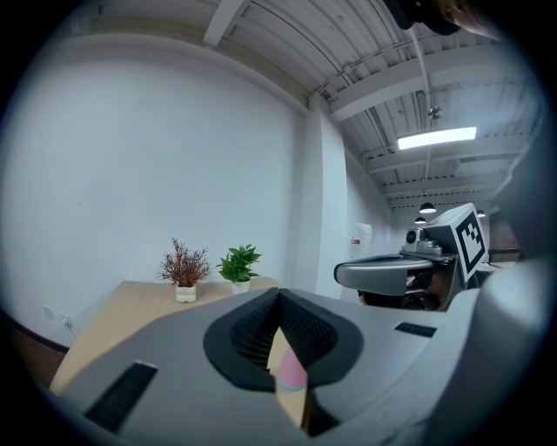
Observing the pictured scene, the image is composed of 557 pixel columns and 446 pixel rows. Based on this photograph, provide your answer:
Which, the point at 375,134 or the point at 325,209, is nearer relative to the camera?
the point at 325,209

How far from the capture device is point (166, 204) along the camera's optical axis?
64.2 cm

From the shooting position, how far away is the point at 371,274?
0.356ft

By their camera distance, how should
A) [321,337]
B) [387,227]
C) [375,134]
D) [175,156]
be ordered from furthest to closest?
[387,227], [375,134], [175,156], [321,337]

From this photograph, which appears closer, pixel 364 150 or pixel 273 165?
pixel 273 165

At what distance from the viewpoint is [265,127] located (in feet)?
3.49

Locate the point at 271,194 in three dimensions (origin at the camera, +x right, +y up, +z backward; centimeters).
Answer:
(-6.2, 24.7, -112.1)

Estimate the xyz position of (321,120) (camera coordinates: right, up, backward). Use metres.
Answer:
(0.505, 1.224, -1.294)

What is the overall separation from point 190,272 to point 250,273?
32.0cm

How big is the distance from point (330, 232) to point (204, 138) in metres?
1.35

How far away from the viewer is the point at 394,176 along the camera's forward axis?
306.0 centimetres

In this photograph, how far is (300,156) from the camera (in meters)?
1.37

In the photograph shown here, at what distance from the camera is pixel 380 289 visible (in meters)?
0.10

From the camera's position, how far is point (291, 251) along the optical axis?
4.194ft

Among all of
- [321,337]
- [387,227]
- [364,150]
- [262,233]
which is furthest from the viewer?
[387,227]

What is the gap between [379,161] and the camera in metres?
2.63

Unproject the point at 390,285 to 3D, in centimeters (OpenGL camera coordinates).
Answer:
(10.8, -6.1, -9.8)

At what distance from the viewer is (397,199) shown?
384.9 centimetres

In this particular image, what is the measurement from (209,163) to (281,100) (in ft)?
3.94

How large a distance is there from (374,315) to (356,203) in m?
2.70

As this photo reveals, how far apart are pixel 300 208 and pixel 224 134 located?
965mm

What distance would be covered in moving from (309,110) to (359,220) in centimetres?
208.7

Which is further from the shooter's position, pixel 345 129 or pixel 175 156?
pixel 345 129
